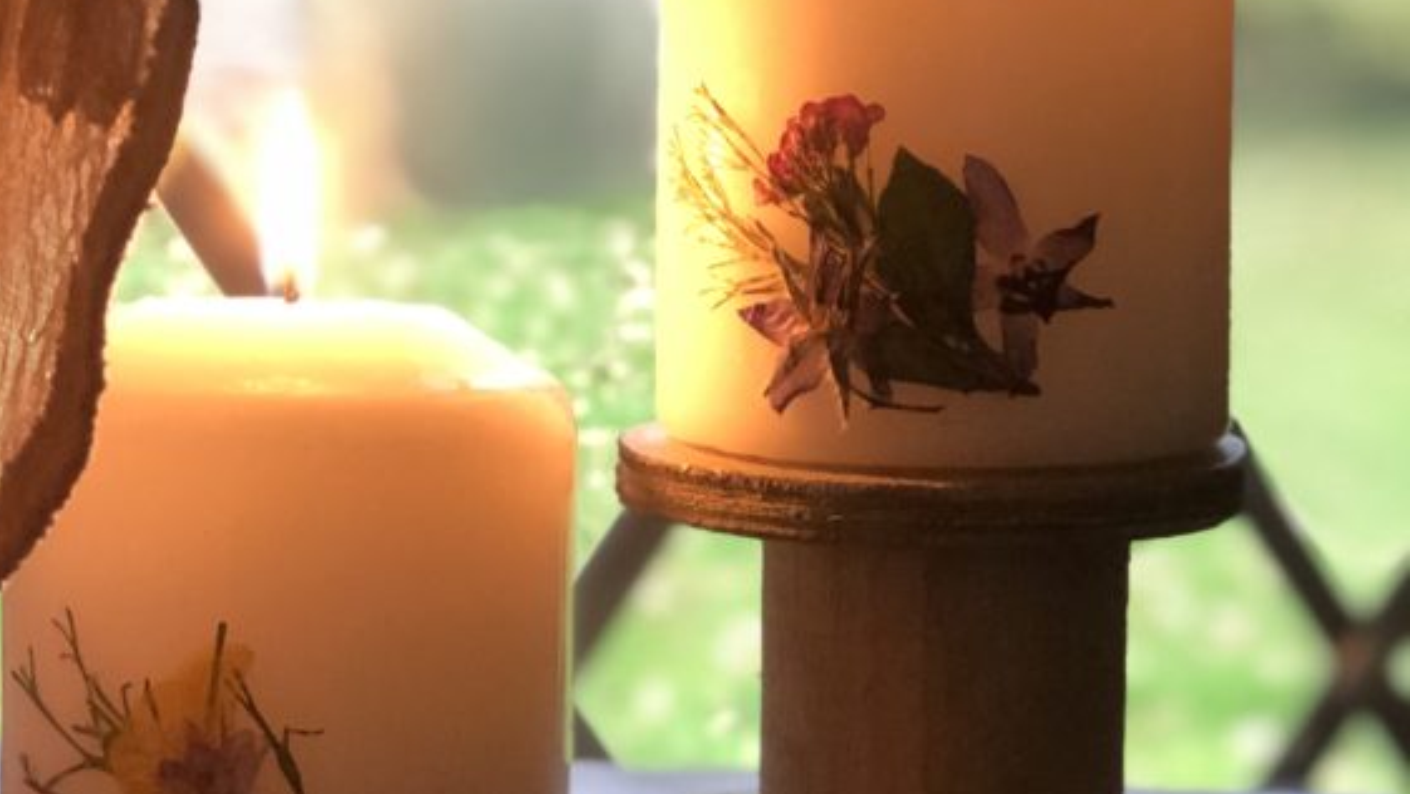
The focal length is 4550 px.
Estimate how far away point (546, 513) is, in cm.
53.3
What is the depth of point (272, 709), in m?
0.517
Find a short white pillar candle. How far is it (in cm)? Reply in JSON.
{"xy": [297, 639], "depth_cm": 51.6}
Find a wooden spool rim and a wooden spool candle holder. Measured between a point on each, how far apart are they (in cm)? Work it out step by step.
Wooden spool rim: pixel (928, 496), depth ≈ 50.7 cm
Wooden spool candle holder: pixel (941, 719), depth ≈ 52.5 cm
Gap in the image plane ≈ 2.6 cm
Depth gap = 52.5 − 50.7 = 1.8 cm
Straight-line distance = √(gap in the image plane² + depth gap²) = √(2.6² + 1.8²) = 3.2 cm
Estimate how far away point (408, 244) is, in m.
0.672
